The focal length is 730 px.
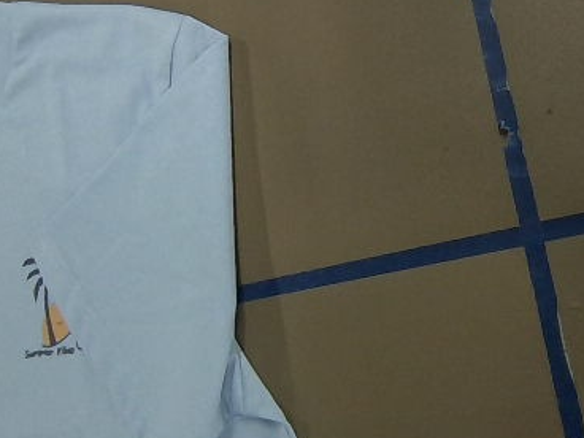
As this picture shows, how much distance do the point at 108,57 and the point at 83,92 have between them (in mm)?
28

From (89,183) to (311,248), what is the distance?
16.0cm

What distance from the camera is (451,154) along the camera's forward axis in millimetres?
373

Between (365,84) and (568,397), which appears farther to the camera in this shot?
(365,84)

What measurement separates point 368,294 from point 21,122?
0.273 meters

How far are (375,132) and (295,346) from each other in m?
0.124

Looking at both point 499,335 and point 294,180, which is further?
point 294,180

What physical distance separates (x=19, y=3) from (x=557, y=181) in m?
0.382

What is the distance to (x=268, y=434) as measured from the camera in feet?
1.317

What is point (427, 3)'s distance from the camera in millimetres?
386

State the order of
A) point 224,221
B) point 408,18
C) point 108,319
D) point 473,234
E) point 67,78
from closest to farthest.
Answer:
point 473,234, point 408,18, point 224,221, point 108,319, point 67,78

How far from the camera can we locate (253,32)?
0.433 meters

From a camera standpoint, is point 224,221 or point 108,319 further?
point 108,319

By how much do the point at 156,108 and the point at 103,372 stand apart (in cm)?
16.1

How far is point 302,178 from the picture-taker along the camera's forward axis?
1.344 ft

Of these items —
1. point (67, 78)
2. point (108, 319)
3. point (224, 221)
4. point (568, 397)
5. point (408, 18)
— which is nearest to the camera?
point (568, 397)

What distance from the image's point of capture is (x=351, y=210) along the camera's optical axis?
0.394 metres

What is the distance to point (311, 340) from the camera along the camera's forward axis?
39.8cm

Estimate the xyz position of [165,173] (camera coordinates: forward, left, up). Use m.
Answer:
(0.446, 0.075, 0.027)

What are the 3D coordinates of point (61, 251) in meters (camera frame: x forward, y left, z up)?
(0.477, 0.145, -0.020)

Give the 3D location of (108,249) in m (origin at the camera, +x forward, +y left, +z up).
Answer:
(0.461, 0.112, -0.019)

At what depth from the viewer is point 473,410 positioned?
0.356 meters

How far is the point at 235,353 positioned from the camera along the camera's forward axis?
0.410 meters
